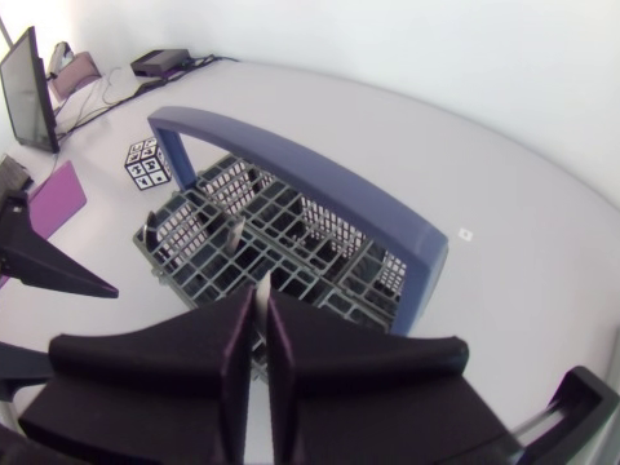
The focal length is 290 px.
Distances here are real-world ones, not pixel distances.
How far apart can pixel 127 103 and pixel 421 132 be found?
77.9cm

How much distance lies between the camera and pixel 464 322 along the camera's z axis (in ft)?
0.91

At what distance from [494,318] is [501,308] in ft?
0.06

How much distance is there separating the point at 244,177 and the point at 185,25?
852 millimetres

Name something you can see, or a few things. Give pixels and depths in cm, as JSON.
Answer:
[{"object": "basket", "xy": [251, 233], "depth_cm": 21.4}, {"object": "small marker tag", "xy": [465, 235], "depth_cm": 33.7}]

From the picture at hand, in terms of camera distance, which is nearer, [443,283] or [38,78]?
[443,283]

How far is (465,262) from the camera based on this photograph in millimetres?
316

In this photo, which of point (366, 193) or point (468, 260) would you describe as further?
point (468, 260)

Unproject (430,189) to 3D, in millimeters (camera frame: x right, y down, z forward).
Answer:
(171, -58, 385)

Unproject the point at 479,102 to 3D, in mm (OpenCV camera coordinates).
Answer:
(331, -233, 449)

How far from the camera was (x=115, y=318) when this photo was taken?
0.30 meters

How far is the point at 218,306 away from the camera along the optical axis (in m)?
0.08

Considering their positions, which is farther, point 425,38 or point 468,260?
point 425,38

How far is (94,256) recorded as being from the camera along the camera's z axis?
0.36m

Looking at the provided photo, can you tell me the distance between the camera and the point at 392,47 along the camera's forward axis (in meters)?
0.48

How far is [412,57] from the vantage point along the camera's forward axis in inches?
18.42

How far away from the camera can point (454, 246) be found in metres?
0.33

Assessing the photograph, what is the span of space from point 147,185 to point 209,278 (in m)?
0.32
